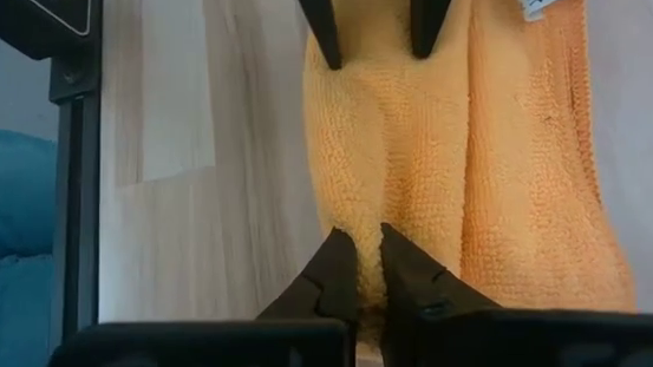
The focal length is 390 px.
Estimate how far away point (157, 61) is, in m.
0.180
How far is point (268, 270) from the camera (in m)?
0.144
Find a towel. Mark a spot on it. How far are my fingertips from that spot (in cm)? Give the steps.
Where the fingertips would meet: pixel (355, 238), depth ≈ 10.9 cm
Towel: pixel (449, 136), depth ≈ 12.9 cm
Forward = object depth - fingertip depth = 12.9 - 10.9 = 2.0 cm
Right of the fingertips ≈ 3.3 cm
Down from the fingertips ≈ -3.1 cm
Straight-line distance = sqrt(forward^2 + right^2 + down^2) = sqrt(2.0^2 + 3.3^2 + (-3.1)^2) = 4.9 cm
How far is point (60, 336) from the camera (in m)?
0.150
